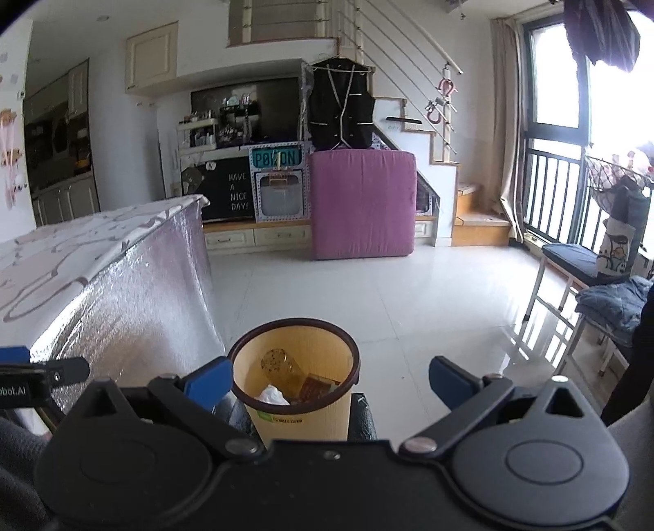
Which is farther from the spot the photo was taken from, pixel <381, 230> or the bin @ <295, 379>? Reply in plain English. That would be pixel <381, 230>.
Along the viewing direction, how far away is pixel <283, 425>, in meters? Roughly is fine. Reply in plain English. I'd estimate 0.5 meters.
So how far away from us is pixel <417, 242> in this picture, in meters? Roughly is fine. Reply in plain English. 2.4 meters, roughly.
